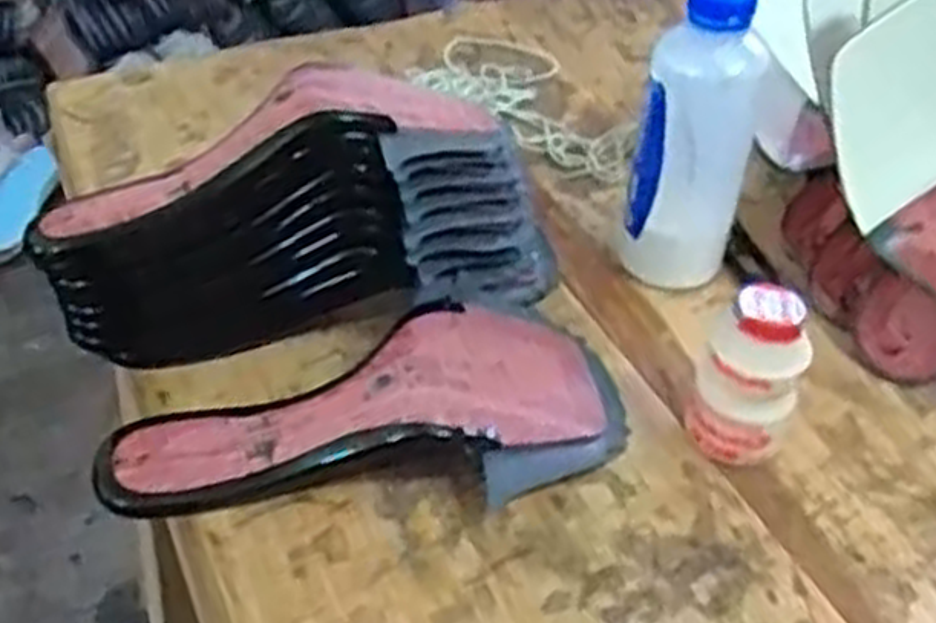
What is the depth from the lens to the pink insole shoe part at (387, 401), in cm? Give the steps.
Opposite edges: (98, 450), (627, 430)
Actual size across the view ~ 24.6 cm
Apparent size = sqrt((627 - 98)**2 + (450 - 430)**2) = 529 px
Focal length ~ 1150 px
Distance from the camera = focal length * actual size / apparent size = 1150 * 24.6 / 529 = 53.5 cm
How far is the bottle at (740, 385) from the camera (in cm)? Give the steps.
Opposite edges: (781, 286), (718, 462)
Actual size across the view ~ 8.7 cm
Apparent size = sqrt((781 - 718)**2 + (462 - 286)**2) = 187 px
Distance from the camera = focal length * actual size / apparent size = 1150 * 8.7 / 187 = 53.5 cm
